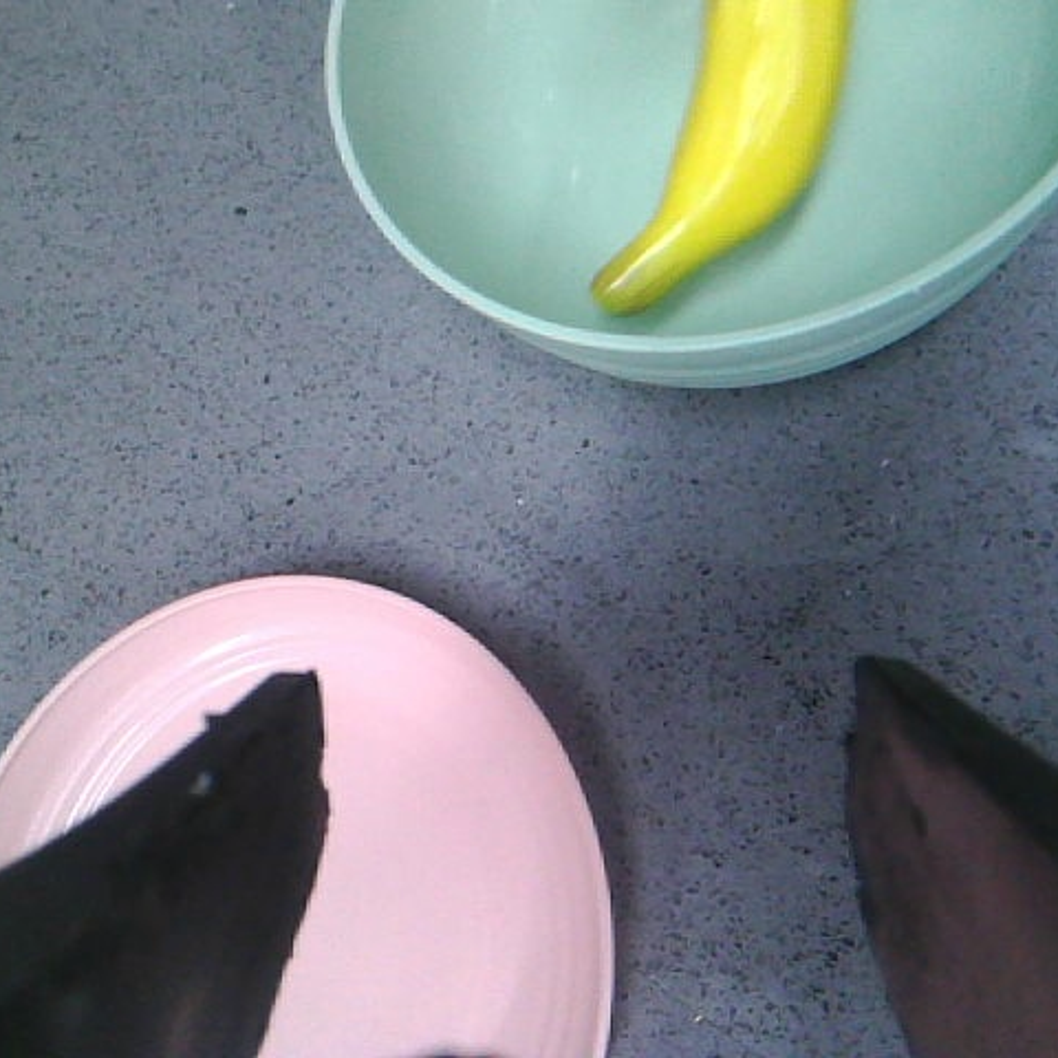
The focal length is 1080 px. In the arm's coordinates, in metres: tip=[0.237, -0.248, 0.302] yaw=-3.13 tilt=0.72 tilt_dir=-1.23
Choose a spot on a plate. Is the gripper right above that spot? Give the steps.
Plate: at (455, 935)
Going straight down, the gripper lands at: (736, 827)
Gap right in the image ≈ -0.074 m
Gap up in the image ≈ -0.029 m
Image right, in the arm's axes = (cos(yaw), sin(yaw)) = (cos(-3.13), sin(-3.13)) = (-1.000, -0.012)
Image up, in the arm's axes = (-sin(yaw), cos(yaw)) = (0.012, -1.000)
Move = gap right × image right + gap up × image up = -0.074 × (-1.000, -0.012) + (-0.029) × (0.012, -1.000) = (0.074, 0.030) m
Target = tip + move = (0.237, -0.248) + (0.074, 0.030) = (0.311, -0.218) m
Distance to move = √(0.074² + 0.030²) = 0.080 m
Lined up (within 0.02 m)? 0.080 ≥ 0.02, so no
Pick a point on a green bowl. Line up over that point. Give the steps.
Green bowl: at (510, 131)
Going straight down, the gripper lands at: (736, 827)
Gap right in the image ≈ -0.057 m
Gap up in the image ≈ 0.191 m
Image right, in the arm's axes = (cos(yaw), sin(yaw)) = (cos(-3.13), sin(-3.13)) = (-1.000, -0.012)
Image up, in the arm's axes = (-sin(yaw), cos(yaw)) = (0.012, -1.000)
Move = gap right × image right + gap up × image up = -0.057 × (-1.000, -0.012) + 0.191 × (0.012, -1.000) = (0.059, -0.190) m
Target = tip + move = (0.237, -0.248) + (0.059, -0.190) = (0.296, -0.438) m
Distance to move = √(0.059² + (-0.190)²) = 0.199 m
Lined up to begin with (within 0.02 m)? 0.199 ≥ 0.02, so no
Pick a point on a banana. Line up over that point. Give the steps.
Banana: at (754, 133)
Going straight down, the gripper lands at: (736, 827)
Gap right in the image ≈ 0.013 m
Gap up in the image ≈ 0.172 m
Image right, in the arm's axes = (cos(yaw), sin(yaw)) = (cos(-3.13), sin(-3.13)) = (-1.000, -0.012)
Image up, in the arm's axes = (-sin(yaw), cos(yaw)) = (0.012, -1.000)
Move = gap right × image right + gap up × image up = 0.013 × (-1.000, -0.012) + 0.172 × (0.012, -1.000) = (-0.011, -0.172) m
Target = tip + move = (0.237, -0.248) + (-0.011, -0.172) = (0.226, -0.420) m
Distance to move = √((-0.011)² + (-0.172)²) = 0.172 m
Lined up to begin with (within 0.02 m)? 0.172 ≥ 0.02, so no
